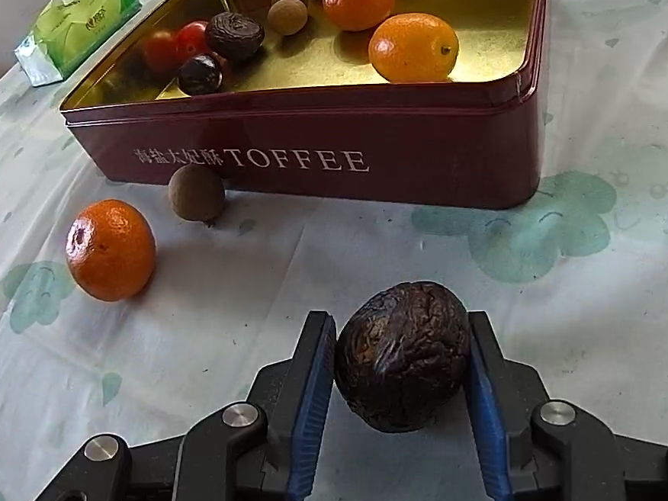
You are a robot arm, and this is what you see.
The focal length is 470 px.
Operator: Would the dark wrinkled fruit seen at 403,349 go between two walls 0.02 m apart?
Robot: No
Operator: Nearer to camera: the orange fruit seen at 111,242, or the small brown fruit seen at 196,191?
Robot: The orange fruit
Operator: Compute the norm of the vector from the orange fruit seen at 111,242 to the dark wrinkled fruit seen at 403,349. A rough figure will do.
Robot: 0.12 m
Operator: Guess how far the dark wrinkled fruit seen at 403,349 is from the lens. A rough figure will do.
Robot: 0.10 m
